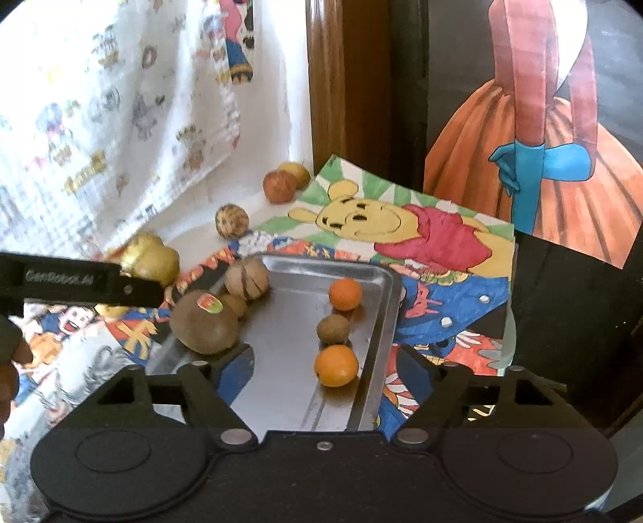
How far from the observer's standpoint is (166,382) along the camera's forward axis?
76mm

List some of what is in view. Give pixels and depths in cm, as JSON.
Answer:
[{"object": "metal tray", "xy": [386, 290], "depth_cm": 30.7}, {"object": "wooden post", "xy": [346, 81], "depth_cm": 46.7}, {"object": "small brown fruit", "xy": [332, 330], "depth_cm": 25.4}, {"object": "striped brown fruit", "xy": [246, 279], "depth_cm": 30.1}, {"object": "sticker", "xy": [210, 304], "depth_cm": 24.6}]

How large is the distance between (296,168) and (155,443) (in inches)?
22.15

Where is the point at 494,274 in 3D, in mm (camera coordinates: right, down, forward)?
(205, -2, 323)

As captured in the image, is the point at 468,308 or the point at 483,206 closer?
the point at 468,308

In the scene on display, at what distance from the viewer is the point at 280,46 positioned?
0.47 metres

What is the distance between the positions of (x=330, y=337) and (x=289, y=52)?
0.55 metres

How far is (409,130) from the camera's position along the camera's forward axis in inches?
25.29

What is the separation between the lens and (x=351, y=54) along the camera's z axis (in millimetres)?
447

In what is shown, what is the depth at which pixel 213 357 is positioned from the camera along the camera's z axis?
10.07 inches

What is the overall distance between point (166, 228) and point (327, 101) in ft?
1.20

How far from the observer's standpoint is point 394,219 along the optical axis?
1.506 ft

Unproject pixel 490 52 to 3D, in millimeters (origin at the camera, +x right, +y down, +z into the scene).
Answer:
(348, -472, 427)

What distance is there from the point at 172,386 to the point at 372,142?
65.1 centimetres

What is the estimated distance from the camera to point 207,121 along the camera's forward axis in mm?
395

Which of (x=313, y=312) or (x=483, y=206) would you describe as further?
(x=483, y=206)

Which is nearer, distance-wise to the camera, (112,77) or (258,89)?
(112,77)

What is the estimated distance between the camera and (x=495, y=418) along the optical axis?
56mm
